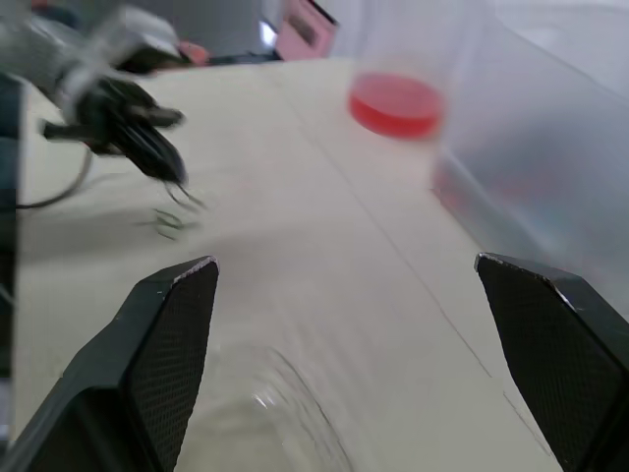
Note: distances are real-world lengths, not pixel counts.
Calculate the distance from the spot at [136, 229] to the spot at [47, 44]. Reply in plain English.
188 millimeters or so.

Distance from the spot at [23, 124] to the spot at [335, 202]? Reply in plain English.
Approximately 430 millimeters.

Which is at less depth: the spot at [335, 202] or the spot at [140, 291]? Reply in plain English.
The spot at [140, 291] is closer to the camera.

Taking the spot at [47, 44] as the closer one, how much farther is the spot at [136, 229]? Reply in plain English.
Roughly 108 millimeters farther from the camera.

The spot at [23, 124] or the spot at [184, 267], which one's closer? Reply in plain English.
The spot at [184, 267] is nearer.

